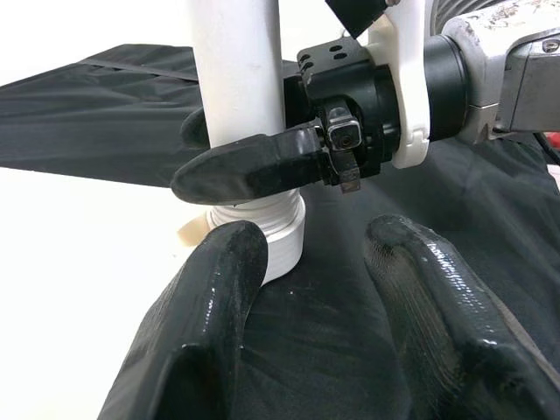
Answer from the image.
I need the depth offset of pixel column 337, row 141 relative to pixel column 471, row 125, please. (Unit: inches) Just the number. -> -0.9
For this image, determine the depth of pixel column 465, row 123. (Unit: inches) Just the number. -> 6.0
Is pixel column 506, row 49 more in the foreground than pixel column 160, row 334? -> No
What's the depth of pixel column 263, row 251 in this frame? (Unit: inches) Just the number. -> 3.9
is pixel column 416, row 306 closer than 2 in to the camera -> No
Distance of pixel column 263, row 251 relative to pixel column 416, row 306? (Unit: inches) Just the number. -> 1.8
